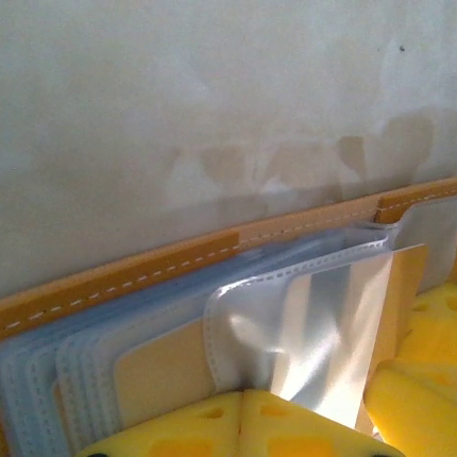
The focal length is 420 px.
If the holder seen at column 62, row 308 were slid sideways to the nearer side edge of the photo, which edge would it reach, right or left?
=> left
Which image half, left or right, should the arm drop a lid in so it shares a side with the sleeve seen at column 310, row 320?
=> right
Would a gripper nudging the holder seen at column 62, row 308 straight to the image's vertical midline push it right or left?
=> right
